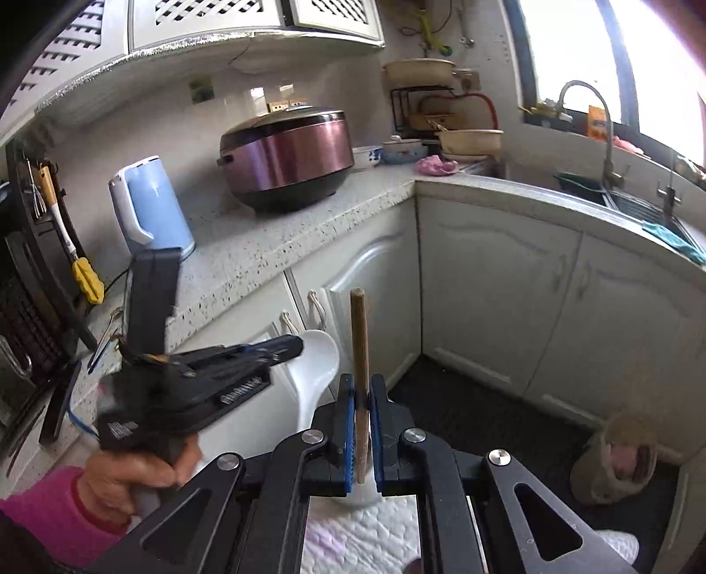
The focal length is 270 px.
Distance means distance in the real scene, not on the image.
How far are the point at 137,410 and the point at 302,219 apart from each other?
477 mm

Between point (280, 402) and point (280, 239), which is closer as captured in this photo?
point (280, 239)

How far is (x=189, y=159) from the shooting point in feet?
1.95

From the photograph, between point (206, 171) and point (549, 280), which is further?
point (206, 171)

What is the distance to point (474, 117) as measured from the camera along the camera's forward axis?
835 mm

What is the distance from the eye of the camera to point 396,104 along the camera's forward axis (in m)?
0.88

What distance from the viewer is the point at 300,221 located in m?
0.51

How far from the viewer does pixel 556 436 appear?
725mm

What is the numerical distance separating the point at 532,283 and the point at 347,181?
0.59 metres

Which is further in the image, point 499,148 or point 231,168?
point 499,148

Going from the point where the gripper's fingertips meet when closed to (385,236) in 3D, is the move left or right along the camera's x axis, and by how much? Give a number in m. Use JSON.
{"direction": "right", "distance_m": 0.075}

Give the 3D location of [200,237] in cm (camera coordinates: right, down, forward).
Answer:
(-39.6, -19.5, 60.0)

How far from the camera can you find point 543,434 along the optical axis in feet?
2.46

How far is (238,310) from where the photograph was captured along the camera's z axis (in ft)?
1.38

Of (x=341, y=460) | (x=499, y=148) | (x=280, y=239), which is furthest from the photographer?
(x=499, y=148)

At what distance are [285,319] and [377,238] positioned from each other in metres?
0.30

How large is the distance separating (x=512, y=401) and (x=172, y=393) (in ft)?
3.60

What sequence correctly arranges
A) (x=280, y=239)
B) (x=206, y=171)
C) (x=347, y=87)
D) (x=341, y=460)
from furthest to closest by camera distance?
(x=347, y=87) → (x=206, y=171) → (x=280, y=239) → (x=341, y=460)

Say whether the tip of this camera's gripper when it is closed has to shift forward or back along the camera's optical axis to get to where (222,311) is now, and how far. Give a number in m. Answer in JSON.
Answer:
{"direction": "forward", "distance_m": 0.250}

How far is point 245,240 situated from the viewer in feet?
1.61

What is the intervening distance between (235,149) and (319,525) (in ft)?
2.33

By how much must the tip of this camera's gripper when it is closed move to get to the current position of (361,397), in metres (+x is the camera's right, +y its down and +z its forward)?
(0.001, 0.000, -0.016)

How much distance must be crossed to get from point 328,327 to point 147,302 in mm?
509

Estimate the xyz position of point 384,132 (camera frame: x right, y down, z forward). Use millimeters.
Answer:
(122, -757, 952)

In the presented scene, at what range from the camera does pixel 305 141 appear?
17.40 inches

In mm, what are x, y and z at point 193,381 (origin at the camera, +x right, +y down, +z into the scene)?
(-90, 38, 129)

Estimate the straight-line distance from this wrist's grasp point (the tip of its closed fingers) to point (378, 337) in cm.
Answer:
68.3
